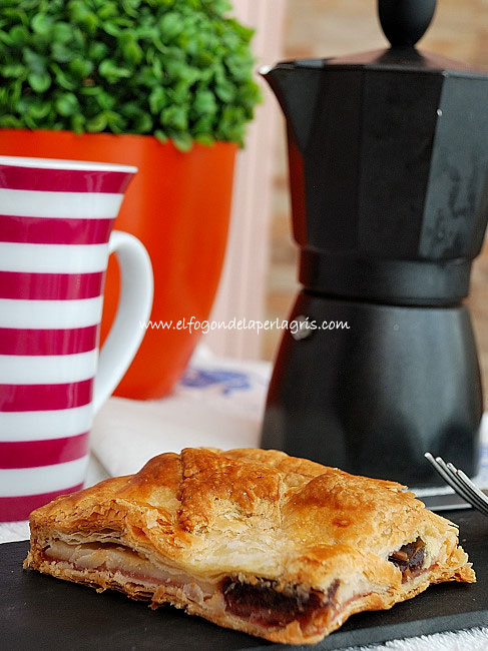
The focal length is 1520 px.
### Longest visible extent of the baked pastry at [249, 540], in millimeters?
Roughly 115 millimeters.

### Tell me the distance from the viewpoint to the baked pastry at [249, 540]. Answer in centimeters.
Maybe 39.6 centimeters.

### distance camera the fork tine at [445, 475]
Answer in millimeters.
Roughly 465 millimeters from the viewpoint.

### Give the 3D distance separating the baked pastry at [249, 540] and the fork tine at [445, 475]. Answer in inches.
I get 3.6 inches.

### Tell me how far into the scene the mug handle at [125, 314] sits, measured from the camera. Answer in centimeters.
51.4 centimeters from the camera.

